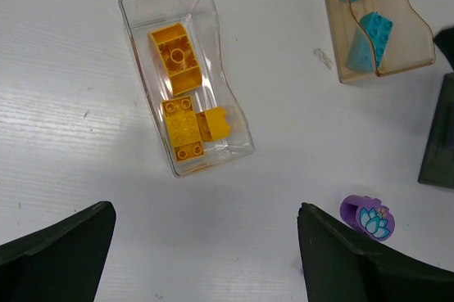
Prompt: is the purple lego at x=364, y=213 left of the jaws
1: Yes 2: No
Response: 2

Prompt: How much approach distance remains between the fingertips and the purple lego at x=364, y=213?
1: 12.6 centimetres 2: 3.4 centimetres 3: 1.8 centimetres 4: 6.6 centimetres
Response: 1

